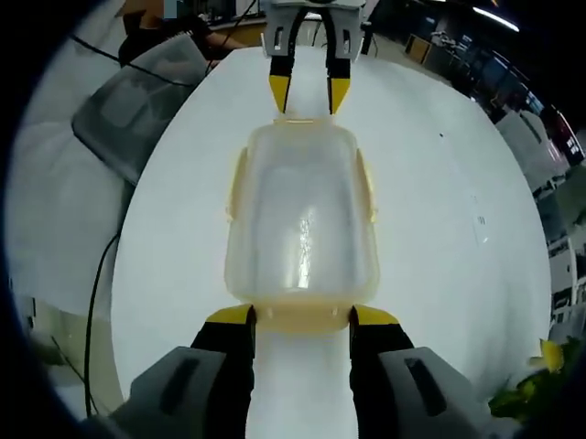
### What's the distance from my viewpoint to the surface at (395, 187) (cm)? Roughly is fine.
~25 centimeters

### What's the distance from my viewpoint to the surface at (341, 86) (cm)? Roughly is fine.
~16 centimeters

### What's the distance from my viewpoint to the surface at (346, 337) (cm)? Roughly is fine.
~17 centimeters

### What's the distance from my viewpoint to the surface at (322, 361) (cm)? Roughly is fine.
~16 centimeters

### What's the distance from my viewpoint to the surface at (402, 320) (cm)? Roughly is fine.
~18 centimeters

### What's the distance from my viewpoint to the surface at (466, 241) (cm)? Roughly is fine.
~23 centimeters

